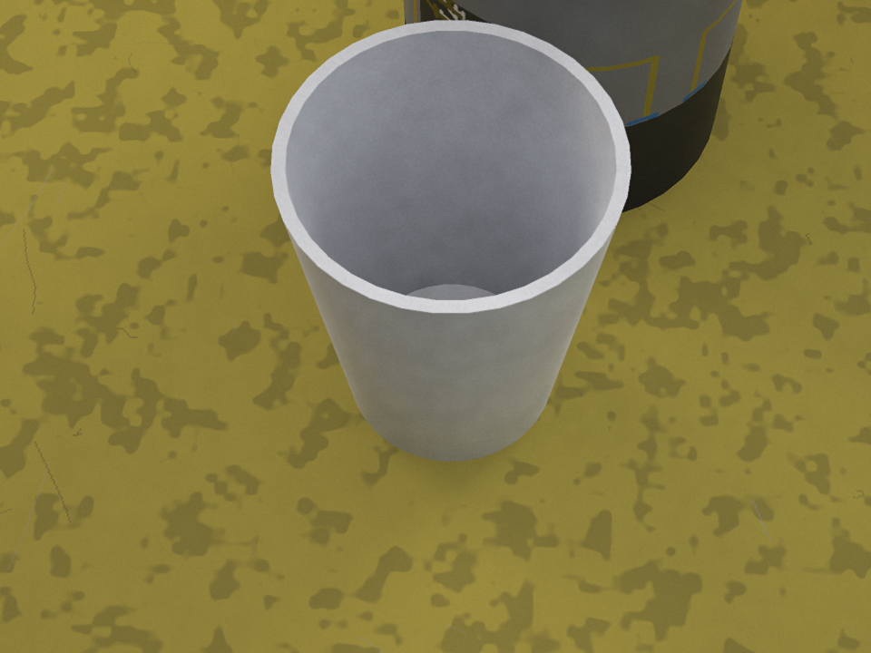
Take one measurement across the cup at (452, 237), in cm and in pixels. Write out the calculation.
Physical span ≈ 7.2 cm
Edges: (271, 166), (590, 291)
Span in the image = √((590 - 271)² + (291 - 166)²) = 343 px
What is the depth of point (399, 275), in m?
0.41
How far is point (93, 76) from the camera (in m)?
0.46
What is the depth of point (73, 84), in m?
0.46
